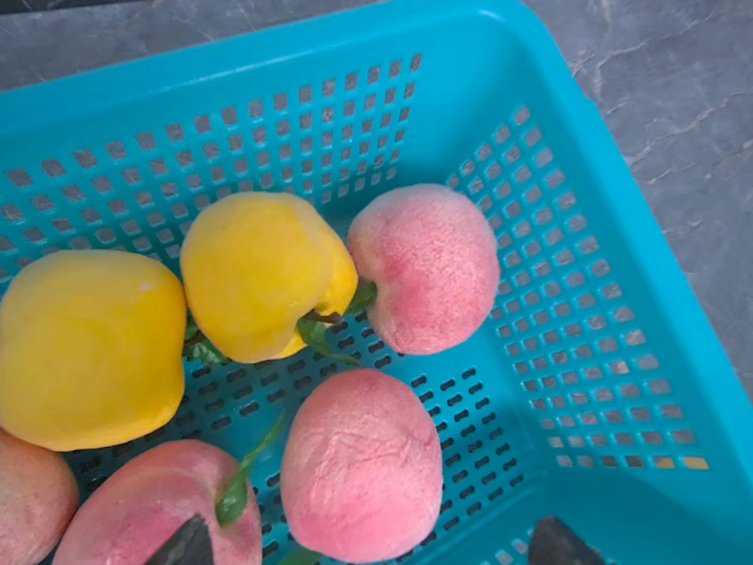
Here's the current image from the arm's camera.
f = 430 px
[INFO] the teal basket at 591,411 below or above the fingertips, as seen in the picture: above
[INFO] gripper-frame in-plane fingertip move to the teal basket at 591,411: right 11 centimetres, down 6 centimetres
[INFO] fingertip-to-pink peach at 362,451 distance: 7 centimetres
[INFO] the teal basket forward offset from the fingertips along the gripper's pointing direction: 10 centimetres
